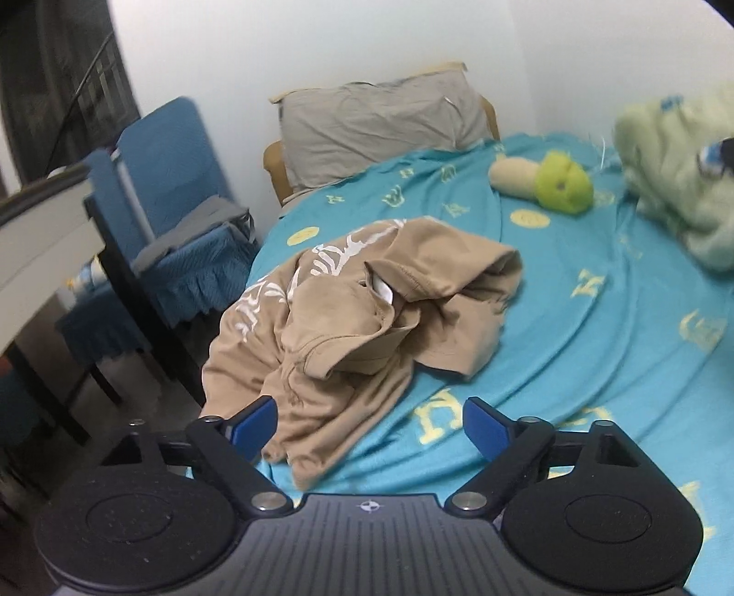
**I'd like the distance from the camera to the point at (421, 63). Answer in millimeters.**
976

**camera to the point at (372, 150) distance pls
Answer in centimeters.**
92.1

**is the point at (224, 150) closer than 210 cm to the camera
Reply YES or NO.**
YES

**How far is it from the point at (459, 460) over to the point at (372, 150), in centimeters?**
93.6

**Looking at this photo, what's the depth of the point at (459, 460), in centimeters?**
19.2

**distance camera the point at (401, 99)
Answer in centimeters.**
91.2

